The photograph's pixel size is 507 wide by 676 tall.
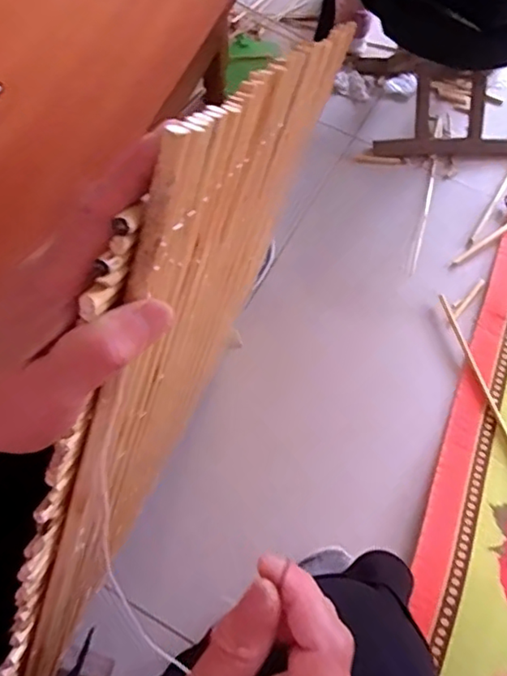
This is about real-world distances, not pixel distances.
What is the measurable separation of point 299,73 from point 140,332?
0.217m

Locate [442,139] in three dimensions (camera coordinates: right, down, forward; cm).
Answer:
(34.5, -36.2, 99.0)

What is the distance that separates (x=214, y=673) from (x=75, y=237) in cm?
17.1

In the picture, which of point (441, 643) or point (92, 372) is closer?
point (92, 372)

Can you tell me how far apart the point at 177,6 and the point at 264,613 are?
2.773 feet

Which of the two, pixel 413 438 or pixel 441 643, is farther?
pixel 413 438

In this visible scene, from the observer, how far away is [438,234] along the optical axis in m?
0.920

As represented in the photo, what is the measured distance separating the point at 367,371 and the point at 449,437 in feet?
0.491

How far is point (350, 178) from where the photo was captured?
96.3cm

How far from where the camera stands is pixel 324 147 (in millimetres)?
979

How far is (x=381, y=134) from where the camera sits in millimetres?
1002

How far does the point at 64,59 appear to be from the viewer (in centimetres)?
78.7

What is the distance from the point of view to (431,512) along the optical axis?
0.754 meters

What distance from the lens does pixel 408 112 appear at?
1016mm

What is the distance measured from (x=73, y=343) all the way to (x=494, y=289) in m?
0.803

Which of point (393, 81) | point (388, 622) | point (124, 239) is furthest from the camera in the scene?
point (393, 81)

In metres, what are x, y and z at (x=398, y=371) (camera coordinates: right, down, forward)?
(0.219, 0.045, 0.867)

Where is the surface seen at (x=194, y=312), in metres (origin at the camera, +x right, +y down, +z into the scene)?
(-0.035, -0.018, 0.355)

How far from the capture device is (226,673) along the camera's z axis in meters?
0.238

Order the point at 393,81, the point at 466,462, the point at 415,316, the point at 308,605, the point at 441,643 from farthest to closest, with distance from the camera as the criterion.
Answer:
the point at 393,81
the point at 415,316
the point at 466,462
the point at 441,643
the point at 308,605

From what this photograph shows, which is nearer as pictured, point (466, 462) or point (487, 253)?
point (466, 462)

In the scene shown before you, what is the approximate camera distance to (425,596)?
713 mm

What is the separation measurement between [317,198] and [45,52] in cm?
46.1
